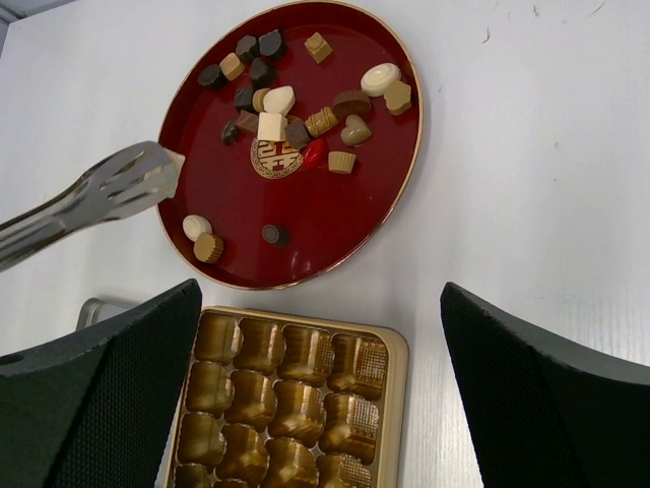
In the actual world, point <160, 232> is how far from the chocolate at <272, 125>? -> approx. 186 millimetres
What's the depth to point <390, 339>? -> approx. 288 millimetres
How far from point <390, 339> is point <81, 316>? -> approx. 388 millimetres
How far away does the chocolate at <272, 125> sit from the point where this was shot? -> approx. 394 millimetres
